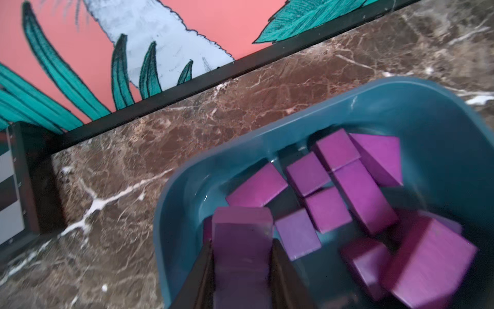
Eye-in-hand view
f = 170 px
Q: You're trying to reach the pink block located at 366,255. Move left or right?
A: right
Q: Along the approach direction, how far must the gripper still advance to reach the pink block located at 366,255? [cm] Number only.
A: 2.6
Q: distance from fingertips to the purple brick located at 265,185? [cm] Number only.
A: 8.4
